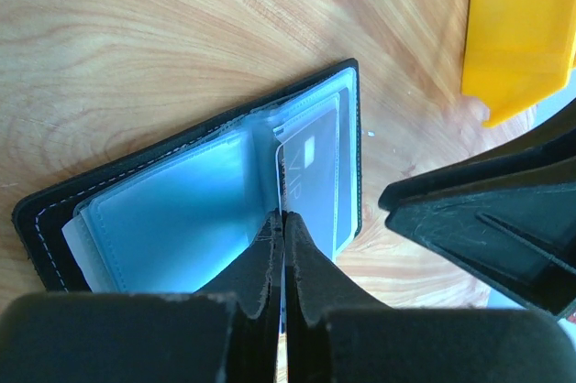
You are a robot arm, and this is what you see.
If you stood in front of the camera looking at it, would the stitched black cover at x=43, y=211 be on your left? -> No.
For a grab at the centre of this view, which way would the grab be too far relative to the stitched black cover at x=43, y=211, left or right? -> Right.
